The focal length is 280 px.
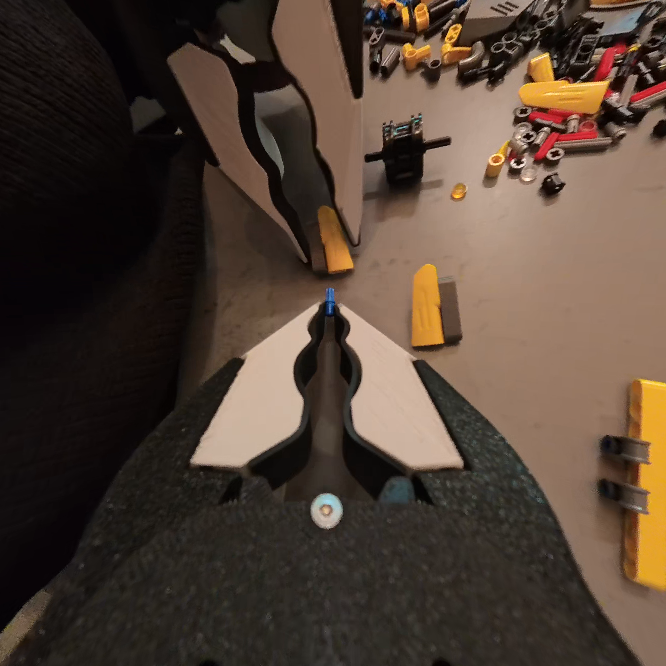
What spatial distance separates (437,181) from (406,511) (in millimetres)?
173

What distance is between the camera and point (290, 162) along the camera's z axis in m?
0.203

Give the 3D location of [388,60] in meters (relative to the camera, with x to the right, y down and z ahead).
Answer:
(0.038, -0.186, 0.190)

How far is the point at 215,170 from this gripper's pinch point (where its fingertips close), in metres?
0.165

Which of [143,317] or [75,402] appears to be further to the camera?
[143,317]

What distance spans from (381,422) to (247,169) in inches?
5.17

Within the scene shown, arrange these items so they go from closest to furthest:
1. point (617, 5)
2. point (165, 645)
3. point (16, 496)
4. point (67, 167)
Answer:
point (165, 645)
point (16, 496)
point (67, 167)
point (617, 5)

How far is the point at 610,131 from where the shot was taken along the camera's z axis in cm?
13.9

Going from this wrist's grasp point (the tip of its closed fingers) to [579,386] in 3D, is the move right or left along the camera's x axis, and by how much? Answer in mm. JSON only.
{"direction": "right", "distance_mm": 106}

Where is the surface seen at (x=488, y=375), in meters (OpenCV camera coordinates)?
(0.073, 0.020, 0.131)

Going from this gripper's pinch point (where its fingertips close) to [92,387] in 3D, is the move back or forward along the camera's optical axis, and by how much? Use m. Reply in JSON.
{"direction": "back", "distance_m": 0.020}

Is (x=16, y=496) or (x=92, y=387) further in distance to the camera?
(x=92, y=387)

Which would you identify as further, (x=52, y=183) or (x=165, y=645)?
(x=52, y=183)

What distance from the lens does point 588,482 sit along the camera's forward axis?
111 mm

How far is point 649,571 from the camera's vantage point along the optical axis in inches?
3.73

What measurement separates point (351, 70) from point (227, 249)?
128 millimetres

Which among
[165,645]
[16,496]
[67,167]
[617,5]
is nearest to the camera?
[165,645]

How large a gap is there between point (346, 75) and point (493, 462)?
5.72 inches

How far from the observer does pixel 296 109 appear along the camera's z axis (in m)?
0.214

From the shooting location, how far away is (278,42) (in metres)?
0.109

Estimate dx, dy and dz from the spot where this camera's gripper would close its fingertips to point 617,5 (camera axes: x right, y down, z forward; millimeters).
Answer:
(157, -166, 1)

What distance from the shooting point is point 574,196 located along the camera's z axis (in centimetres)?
14.0

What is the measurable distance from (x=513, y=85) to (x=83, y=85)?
0.759 ft

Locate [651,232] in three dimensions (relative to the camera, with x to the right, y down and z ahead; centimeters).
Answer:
(14.4, -4.5, 12.6)

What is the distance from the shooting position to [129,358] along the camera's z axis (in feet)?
0.481

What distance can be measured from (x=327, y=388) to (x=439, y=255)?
0.310ft

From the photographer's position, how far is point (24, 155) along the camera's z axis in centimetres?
11.5
